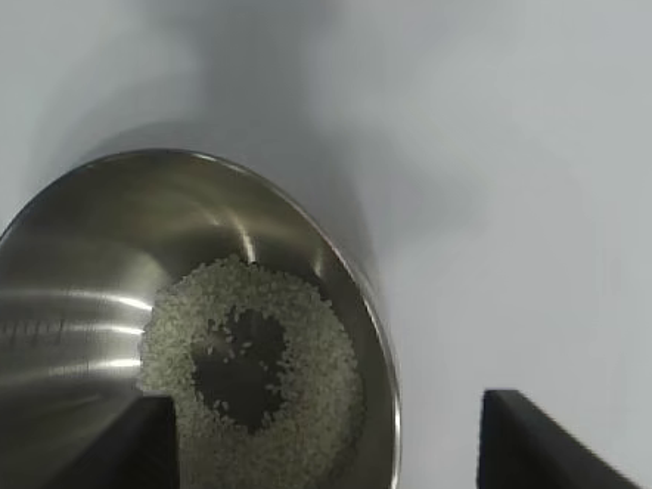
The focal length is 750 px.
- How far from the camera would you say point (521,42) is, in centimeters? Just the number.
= 33.4
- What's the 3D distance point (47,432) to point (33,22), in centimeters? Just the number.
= 22.3
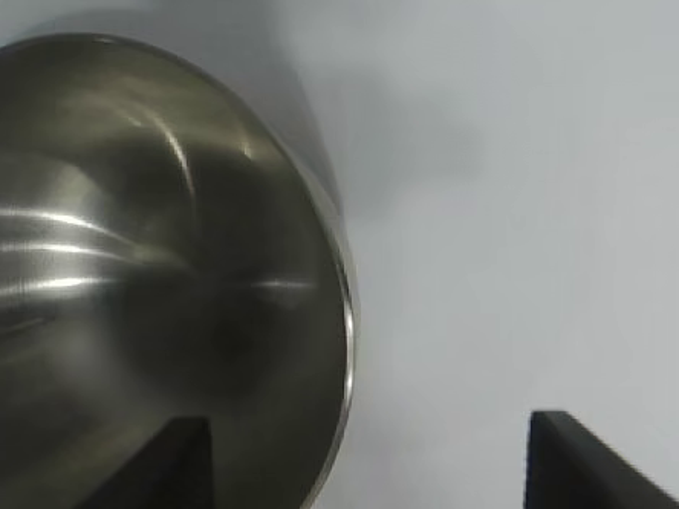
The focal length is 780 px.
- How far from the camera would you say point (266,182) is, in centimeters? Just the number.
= 33.9
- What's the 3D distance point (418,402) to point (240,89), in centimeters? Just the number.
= 15.8
